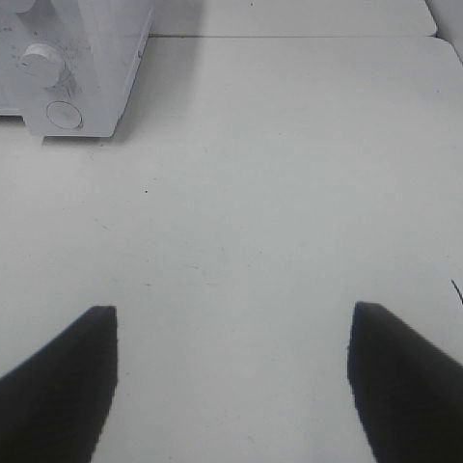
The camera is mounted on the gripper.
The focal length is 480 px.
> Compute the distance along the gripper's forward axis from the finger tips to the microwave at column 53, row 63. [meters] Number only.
0.361
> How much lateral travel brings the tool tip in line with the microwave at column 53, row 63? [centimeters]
left: 15.4
